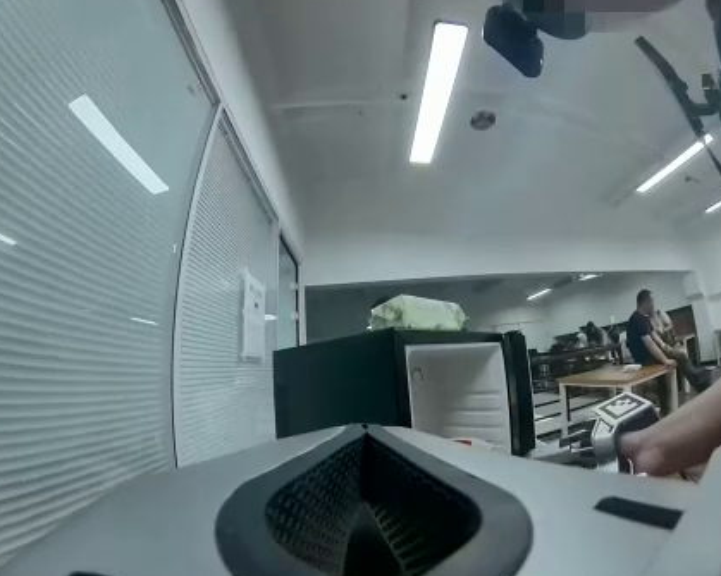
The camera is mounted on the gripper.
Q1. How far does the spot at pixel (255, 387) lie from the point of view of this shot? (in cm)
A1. 135.3

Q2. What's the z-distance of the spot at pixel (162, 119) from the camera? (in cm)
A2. 67.7

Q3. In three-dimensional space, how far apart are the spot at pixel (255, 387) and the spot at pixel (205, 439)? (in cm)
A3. 56.0

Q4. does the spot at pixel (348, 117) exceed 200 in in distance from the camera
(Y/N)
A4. N

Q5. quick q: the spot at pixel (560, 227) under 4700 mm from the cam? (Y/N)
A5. Y

